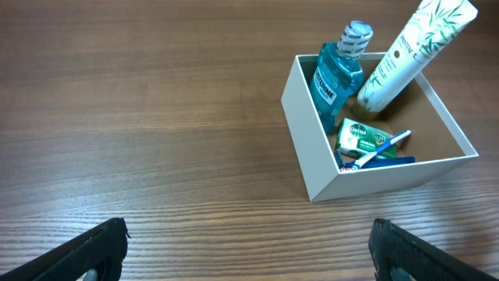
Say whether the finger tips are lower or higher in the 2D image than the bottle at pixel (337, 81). Lower.
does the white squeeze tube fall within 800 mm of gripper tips Yes.
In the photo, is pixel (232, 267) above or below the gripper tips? Below.
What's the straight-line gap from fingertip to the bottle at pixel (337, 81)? 278 mm.
